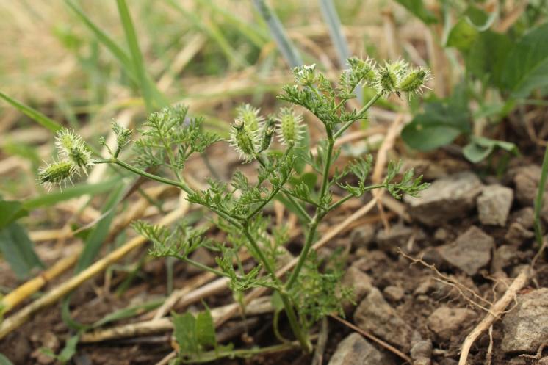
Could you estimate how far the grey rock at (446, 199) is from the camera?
Looks like 0.34 m.

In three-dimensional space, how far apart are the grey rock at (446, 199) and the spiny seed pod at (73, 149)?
About 0.15 m.

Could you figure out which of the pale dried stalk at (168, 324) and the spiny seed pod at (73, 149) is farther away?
My answer is the pale dried stalk.

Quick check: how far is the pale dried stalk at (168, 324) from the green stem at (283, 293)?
I'd say 0.06 m.

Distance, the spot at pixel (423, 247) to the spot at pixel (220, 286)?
Best guess: 0.08 m.

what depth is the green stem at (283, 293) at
Around 0.29 m.

